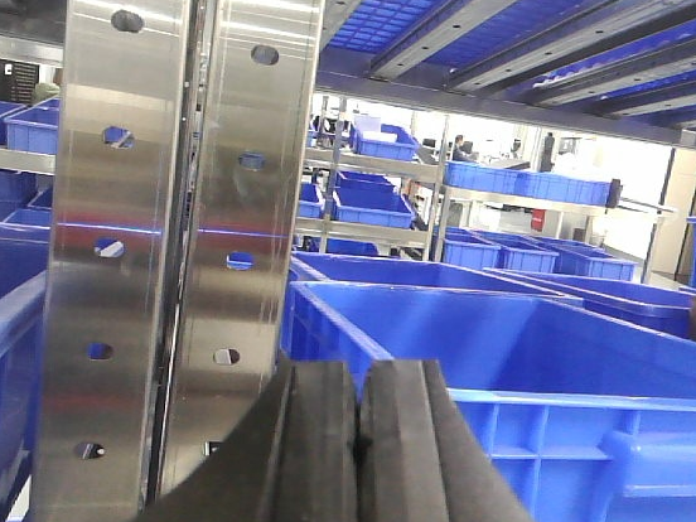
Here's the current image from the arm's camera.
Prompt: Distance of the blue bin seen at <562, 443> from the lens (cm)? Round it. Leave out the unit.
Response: 33

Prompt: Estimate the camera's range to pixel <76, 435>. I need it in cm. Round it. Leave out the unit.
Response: 29

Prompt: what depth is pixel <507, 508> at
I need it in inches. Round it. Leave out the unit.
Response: 3

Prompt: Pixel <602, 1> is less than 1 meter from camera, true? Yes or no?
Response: yes

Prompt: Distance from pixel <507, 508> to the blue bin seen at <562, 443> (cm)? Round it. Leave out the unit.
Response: 28

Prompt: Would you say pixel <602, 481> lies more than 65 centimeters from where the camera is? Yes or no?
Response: no

